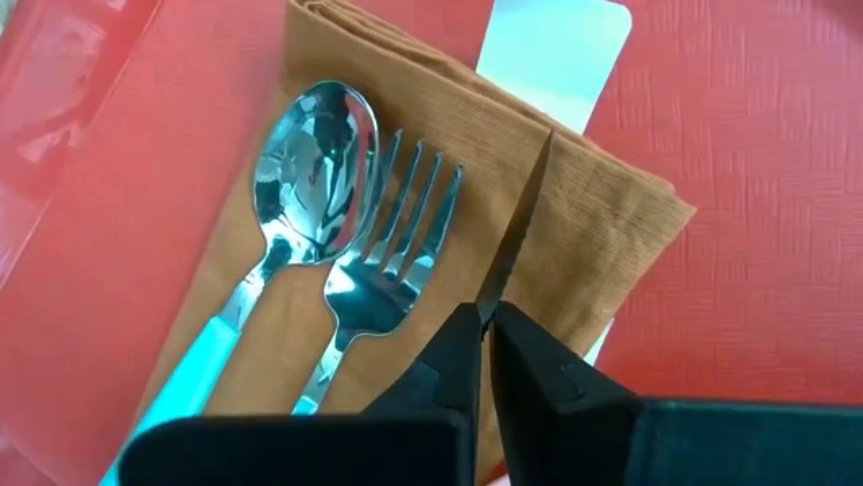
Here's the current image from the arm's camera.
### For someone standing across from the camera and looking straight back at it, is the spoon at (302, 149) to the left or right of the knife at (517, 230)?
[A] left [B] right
[B] right

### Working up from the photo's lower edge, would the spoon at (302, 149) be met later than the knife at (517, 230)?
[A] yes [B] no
[A] yes

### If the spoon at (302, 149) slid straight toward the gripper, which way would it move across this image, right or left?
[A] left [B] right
[B] right

